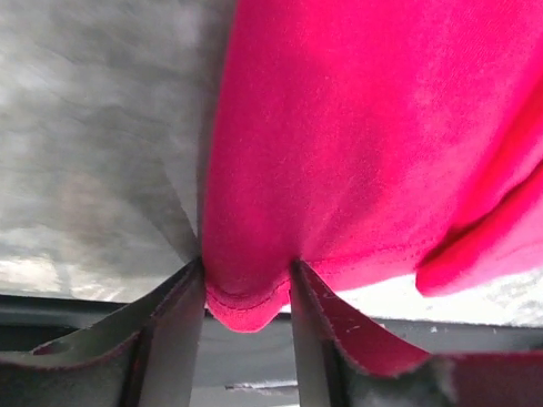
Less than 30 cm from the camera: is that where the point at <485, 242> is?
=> Yes
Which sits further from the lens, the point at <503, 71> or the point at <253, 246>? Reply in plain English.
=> The point at <253, 246> is farther.
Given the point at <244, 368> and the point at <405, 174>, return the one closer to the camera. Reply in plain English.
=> Pretty sure it's the point at <405, 174>.
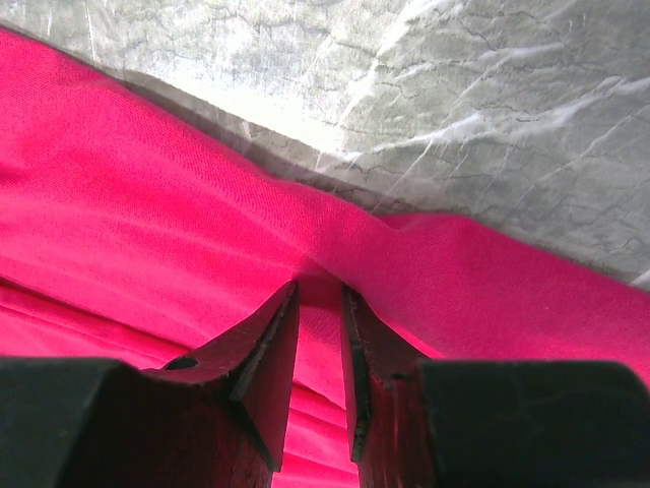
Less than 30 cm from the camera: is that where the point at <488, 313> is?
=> Yes
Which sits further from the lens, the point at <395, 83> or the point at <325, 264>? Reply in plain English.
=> The point at <325, 264> is farther.
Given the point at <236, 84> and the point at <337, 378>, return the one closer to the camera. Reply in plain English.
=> Pretty sure it's the point at <236, 84>.
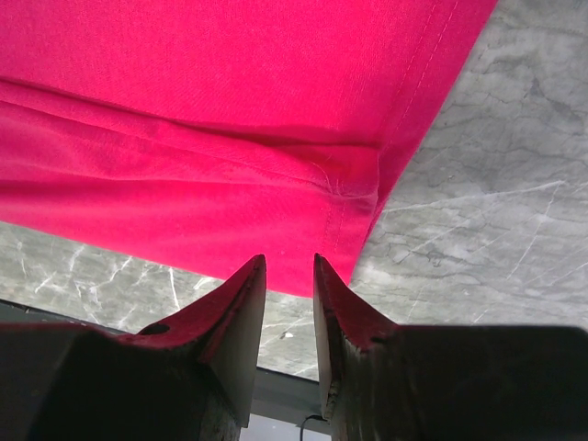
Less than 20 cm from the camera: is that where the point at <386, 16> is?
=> Yes
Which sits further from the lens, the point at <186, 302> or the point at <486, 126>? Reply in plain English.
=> The point at <186, 302> is farther.
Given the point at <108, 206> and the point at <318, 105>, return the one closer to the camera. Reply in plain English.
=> Pretty sure it's the point at <318, 105>.
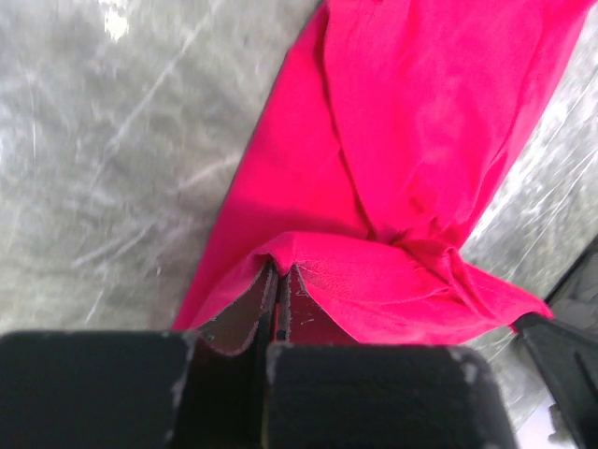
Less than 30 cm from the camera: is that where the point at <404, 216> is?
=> Yes
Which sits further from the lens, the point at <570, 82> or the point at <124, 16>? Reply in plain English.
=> The point at <570, 82> is farther.
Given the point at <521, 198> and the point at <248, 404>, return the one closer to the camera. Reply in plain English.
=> Pretty sure it's the point at <248, 404>.
